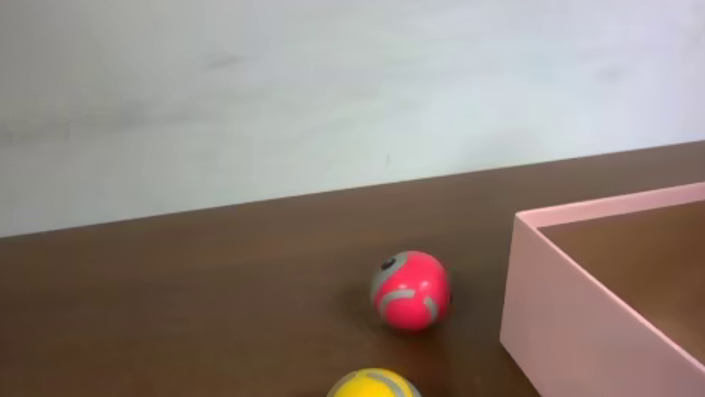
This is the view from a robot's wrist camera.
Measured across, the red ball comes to 5.5 cm.
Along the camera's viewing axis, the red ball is 34.8 cm out.
